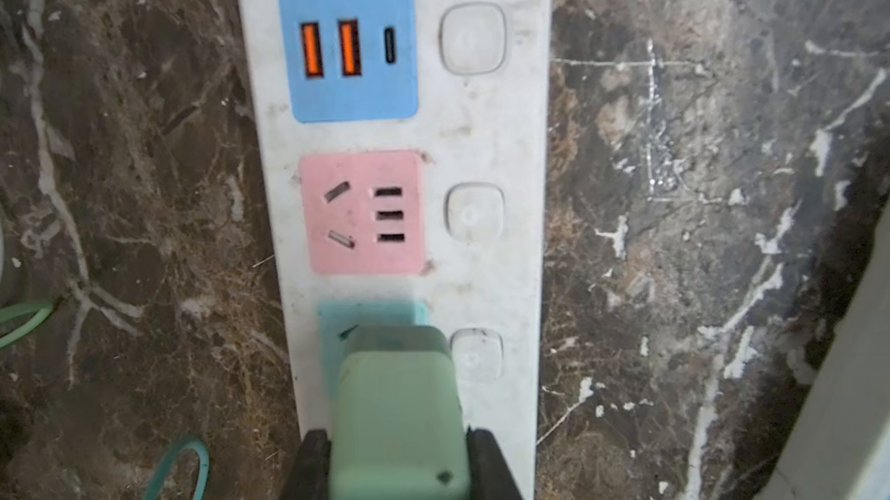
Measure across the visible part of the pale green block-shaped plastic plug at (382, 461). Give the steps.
Actual span ~ 2.4 cm
Edge pixels: (329, 461), (469, 461)
Span in pixels = 469 - 329 = 140 px
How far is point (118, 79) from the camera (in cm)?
15.4
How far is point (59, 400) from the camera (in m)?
0.20
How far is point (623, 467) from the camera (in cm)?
17.5
